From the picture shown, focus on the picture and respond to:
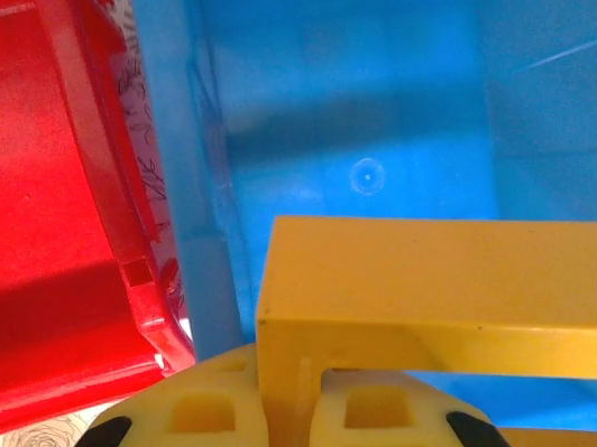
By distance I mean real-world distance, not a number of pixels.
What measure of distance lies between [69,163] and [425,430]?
18.3cm

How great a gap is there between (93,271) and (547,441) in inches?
6.98

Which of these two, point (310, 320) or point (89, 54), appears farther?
point (89, 54)

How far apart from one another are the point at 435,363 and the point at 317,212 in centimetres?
14.5

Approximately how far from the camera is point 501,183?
0.700 ft

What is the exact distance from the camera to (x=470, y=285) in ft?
0.216

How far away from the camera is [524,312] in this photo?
0.204 ft

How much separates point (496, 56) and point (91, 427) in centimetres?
21.3

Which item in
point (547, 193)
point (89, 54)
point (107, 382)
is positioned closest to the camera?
point (89, 54)

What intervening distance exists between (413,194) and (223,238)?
0.456ft

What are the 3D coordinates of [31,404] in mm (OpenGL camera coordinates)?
(-99, -67, -159)

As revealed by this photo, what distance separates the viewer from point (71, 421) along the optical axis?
203mm

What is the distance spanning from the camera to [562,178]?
17.6 centimetres

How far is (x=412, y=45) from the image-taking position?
0.205 meters

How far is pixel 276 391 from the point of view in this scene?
6.9cm

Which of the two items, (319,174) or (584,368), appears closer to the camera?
(584,368)

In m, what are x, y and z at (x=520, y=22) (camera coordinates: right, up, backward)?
(0.093, 0.085, -0.183)

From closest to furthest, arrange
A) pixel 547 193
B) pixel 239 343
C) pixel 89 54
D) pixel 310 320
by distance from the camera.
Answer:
pixel 310 320
pixel 239 343
pixel 89 54
pixel 547 193

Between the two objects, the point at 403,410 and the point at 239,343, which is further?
the point at 239,343

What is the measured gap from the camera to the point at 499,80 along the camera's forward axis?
0.201 metres

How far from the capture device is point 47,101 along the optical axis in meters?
0.184

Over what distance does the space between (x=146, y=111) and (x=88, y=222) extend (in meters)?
0.056

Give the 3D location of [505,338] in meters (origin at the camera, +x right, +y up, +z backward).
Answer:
(0.028, -0.016, -0.062)
